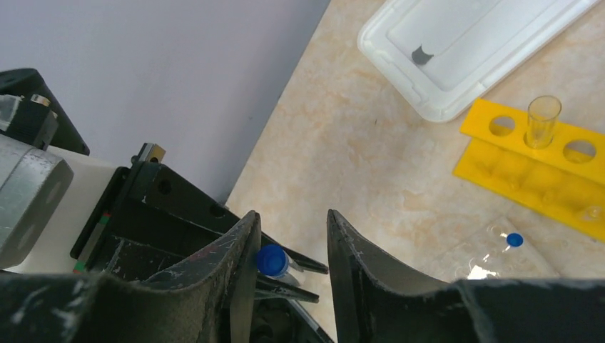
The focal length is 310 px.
Q: From the camera's view, does the white lid sit left or right of the gripper?
A: Right.
Q: The white lid is fixed in place; which horizontal direction should the blue cap at [272, 257] be shifted to reach it?
A: Right.
Q: Which way, left or right, should the yellow tube rack at [548, 178] be dragged across the image to reach the blue cap at [272, 257]?
A: Left.
Q: Okay, so there's the yellow tube rack at [548, 178]. Is the blue cap at [272, 257] closer to the camera than that, or farther?
A: Closer.
Q: Seen from the camera, does the white lid appear closer or farther than the blue cap at [272, 257]?
A: Farther.
